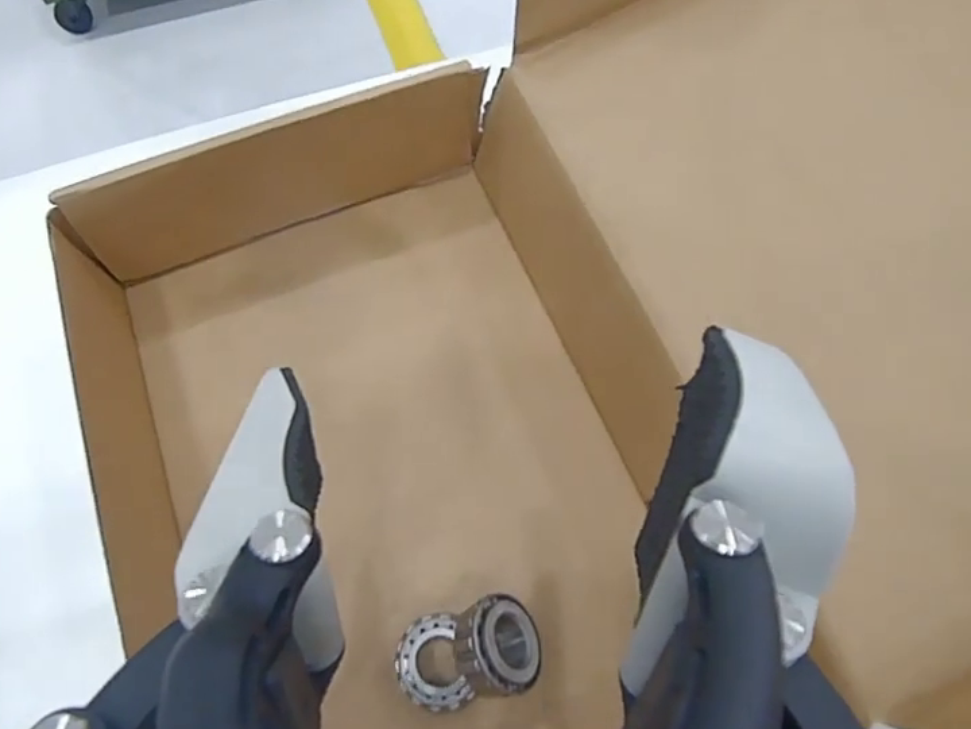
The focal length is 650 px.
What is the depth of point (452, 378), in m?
0.31
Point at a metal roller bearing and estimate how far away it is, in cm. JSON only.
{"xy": [494, 635], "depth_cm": 24.5}
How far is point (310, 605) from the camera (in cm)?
8.6
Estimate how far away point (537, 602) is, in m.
0.27
